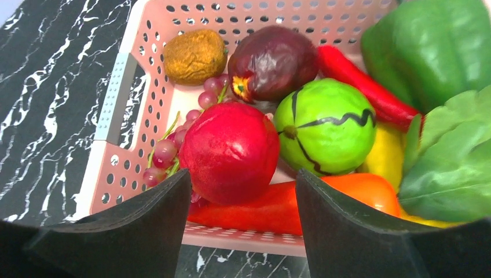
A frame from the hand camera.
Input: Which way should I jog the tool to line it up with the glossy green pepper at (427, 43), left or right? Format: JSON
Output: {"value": "right"}
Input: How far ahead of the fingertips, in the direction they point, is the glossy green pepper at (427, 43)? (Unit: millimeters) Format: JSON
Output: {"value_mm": 72}
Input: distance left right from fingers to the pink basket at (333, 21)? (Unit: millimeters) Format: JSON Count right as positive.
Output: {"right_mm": 81}
